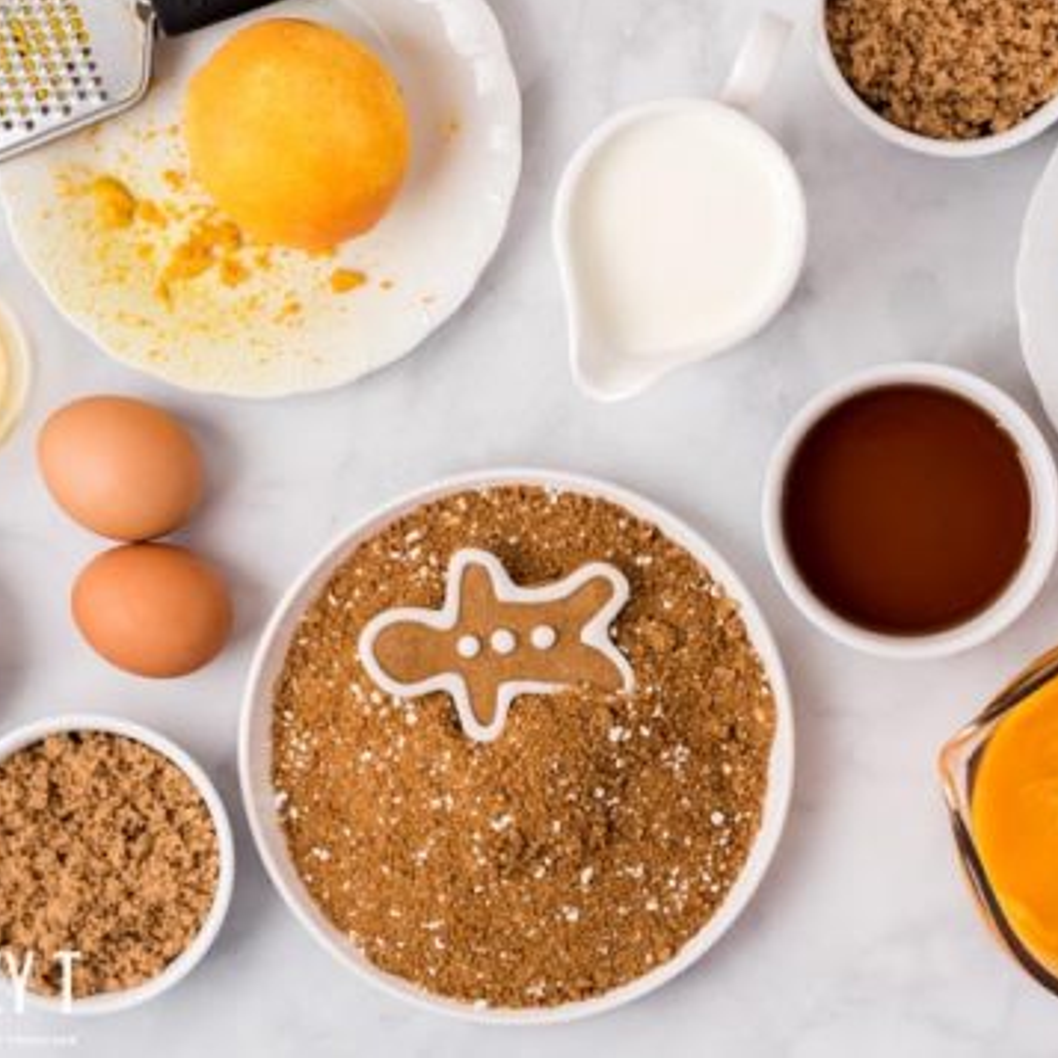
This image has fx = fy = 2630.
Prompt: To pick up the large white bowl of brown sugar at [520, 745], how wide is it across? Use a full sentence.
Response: The true width of the large white bowl of brown sugar at [520, 745] is 19.1 centimetres.

